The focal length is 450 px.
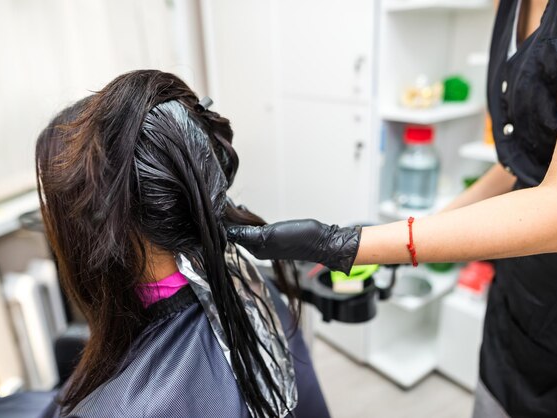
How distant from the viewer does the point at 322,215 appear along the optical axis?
200 centimetres

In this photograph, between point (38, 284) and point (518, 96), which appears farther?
point (38, 284)

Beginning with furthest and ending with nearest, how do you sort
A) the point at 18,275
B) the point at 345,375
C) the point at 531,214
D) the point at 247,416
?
the point at 345,375, the point at 18,275, the point at 247,416, the point at 531,214

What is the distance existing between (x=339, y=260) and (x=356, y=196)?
117cm

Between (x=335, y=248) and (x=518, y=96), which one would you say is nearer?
(x=335, y=248)

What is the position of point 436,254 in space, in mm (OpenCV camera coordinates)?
(226, 65, 649)

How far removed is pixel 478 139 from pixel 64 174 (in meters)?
1.76

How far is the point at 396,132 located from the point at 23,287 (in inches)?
59.8

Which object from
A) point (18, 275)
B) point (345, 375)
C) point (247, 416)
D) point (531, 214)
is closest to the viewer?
point (531, 214)

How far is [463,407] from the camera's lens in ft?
6.07

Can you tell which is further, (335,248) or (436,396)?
(436,396)

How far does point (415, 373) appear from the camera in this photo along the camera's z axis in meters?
1.98

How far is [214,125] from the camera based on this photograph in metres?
0.80

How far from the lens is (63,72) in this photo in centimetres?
175

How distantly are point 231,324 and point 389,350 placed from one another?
5.05 feet

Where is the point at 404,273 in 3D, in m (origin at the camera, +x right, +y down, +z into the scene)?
(0.54, 0.28, 1.96)

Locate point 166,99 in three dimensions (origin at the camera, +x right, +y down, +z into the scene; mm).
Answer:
(-172, -168, 698)

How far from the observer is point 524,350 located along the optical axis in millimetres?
927

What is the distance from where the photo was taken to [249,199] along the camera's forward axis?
2.37 meters

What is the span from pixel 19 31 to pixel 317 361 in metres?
1.83

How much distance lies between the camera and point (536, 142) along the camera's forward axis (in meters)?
0.84

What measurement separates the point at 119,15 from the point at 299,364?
1.57 metres

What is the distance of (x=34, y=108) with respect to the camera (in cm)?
171
